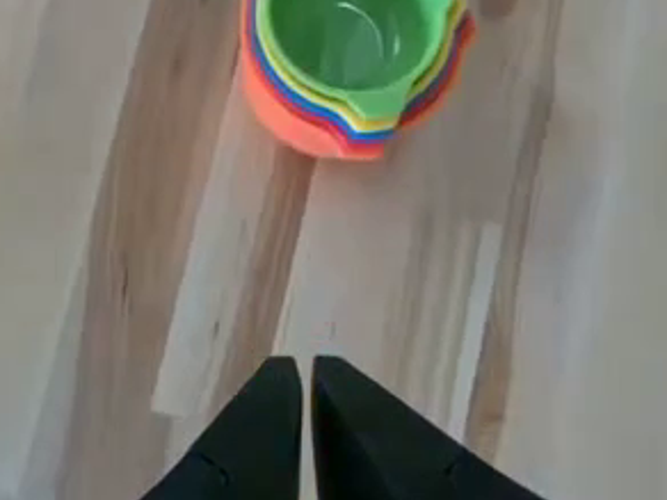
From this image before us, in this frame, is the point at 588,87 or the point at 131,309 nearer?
the point at 131,309

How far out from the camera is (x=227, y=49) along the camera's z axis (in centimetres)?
32.9

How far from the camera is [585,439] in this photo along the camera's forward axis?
13.13 inches

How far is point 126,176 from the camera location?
31.3 cm

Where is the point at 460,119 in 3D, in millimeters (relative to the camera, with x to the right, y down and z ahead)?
(56, -59, 344)

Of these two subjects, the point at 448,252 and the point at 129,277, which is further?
the point at 448,252

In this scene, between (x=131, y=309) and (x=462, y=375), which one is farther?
(x=462, y=375)

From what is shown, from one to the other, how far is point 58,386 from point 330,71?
0.552 feet

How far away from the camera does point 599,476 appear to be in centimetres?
33.3

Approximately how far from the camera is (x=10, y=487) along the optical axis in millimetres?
287

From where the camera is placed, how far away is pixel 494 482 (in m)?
0.069

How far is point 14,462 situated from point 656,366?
28.0 cm

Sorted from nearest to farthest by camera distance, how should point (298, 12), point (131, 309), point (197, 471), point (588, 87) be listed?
point (197, 471) < point (298, 12) < point (131, 309) < point (588, 87)

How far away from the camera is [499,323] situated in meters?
0.334

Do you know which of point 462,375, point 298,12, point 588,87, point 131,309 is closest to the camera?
point 298,12

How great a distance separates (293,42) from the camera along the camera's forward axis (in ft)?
0.908

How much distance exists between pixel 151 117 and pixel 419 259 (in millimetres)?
132

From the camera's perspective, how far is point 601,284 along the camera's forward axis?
0.345 metres

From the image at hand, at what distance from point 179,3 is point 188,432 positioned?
189mm

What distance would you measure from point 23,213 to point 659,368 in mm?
286

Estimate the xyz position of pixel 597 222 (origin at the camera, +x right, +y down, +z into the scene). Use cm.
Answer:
(11.7, -1.2, 34.8)

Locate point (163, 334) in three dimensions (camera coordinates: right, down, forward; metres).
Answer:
(-0.073, 0.036, 0.307)

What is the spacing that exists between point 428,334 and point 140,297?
0.410 feet
